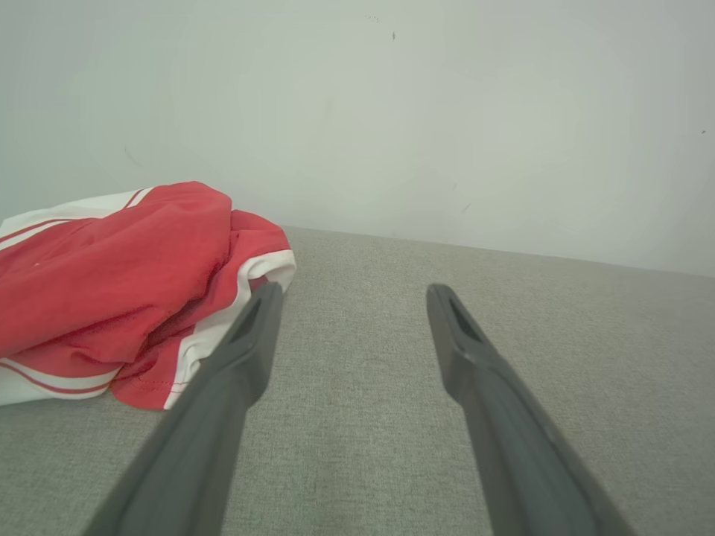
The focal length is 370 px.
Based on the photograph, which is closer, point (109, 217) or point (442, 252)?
point (109, 217)

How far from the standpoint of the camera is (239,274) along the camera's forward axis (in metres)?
0.247

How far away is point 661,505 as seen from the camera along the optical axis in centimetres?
22.2

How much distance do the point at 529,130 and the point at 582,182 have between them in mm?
147

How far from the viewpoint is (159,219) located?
9.58 inches

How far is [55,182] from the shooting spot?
1.943ft

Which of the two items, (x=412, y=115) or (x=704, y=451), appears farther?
(x=412, y=115)

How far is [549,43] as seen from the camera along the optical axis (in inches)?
21.38

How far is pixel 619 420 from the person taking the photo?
0.875ft

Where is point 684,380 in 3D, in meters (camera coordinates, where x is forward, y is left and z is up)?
(0.313, -0.277, -0.096)

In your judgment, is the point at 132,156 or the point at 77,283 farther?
the point at 132,156

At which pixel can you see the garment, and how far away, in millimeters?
(88, 290), 188 millimeters

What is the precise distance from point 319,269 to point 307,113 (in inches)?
12.42

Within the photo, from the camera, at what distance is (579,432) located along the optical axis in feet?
0.826

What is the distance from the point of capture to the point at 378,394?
251 millimetres

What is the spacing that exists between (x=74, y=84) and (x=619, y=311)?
793 mm

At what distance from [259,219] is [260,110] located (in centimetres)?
32.4

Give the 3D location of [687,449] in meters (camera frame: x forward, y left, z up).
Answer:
(0.256, -0.229, -0.126)
